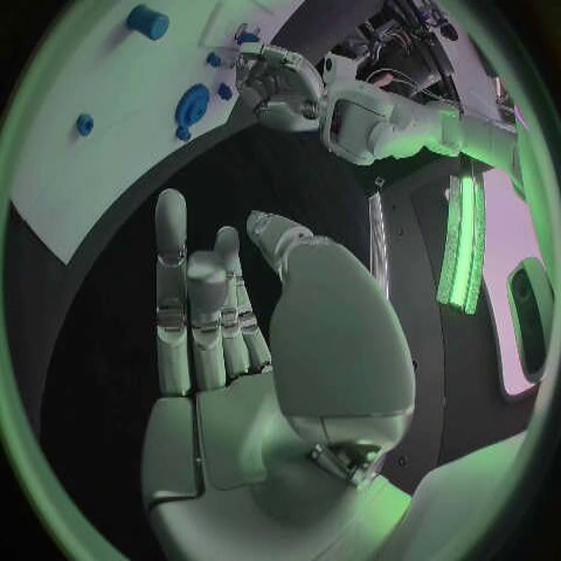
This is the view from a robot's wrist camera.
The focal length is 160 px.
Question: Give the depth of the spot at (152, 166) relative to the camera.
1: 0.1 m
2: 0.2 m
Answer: 2

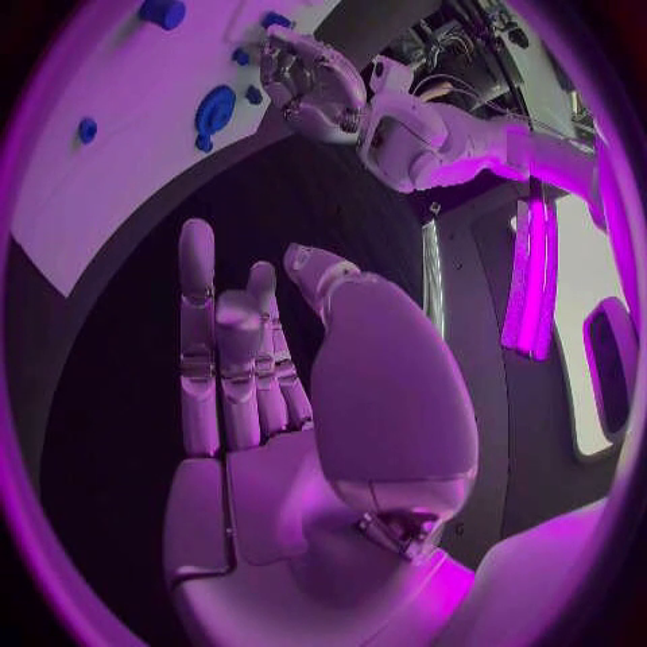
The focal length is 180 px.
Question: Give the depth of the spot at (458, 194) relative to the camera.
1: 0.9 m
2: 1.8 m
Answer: 2

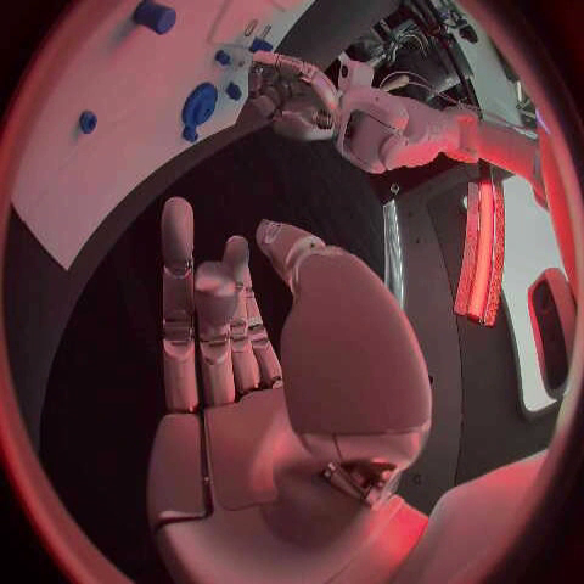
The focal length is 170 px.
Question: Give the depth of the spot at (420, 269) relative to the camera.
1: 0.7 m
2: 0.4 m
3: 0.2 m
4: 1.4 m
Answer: 4

